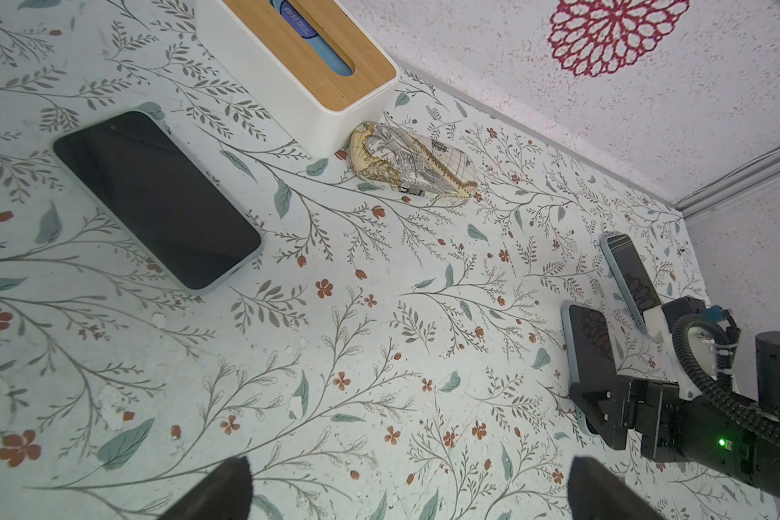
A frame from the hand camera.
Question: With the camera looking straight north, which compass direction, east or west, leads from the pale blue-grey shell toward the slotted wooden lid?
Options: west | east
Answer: east

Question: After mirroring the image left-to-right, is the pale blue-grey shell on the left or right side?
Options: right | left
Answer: right

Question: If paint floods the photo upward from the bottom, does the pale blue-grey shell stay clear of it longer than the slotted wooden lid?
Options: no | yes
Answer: no

